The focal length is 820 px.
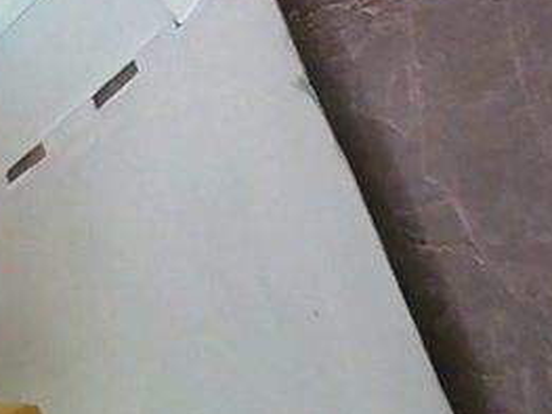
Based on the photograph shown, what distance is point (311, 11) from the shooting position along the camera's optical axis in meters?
0.191

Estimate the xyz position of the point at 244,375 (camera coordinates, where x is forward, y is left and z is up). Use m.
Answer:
(0.202, 0.007, -0.039)

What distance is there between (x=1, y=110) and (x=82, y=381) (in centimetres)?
9.0

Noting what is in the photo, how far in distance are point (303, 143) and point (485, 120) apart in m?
0.043

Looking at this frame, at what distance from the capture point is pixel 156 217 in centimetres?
22.3

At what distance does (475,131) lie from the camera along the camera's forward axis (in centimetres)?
16.2

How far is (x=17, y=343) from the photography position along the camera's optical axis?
261 millimetres

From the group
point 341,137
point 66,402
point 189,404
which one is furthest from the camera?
point 66,402

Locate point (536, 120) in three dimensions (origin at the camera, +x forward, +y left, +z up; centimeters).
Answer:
(15.3, -5.0, 1.6)

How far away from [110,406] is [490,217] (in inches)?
4.83

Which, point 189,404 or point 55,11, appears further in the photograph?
point 55,11

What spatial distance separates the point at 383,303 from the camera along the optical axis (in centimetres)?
17.4

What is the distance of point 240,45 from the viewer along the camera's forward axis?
0.198 meters

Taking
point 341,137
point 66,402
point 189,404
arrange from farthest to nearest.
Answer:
1. point 66,402
2. point 189,404
3. point 341,137

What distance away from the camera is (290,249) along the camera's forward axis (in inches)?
7.60

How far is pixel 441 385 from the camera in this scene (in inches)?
6.57

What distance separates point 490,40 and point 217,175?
7.9cm

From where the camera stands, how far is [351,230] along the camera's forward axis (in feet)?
0.593

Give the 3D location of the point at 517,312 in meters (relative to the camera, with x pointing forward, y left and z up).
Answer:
(0.155, -0.046, -0.020)

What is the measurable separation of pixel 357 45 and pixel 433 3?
21 mm

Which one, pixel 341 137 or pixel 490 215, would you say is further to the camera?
pixel 341 137

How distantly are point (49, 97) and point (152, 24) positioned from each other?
48 mm

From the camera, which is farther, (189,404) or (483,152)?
(189,404)
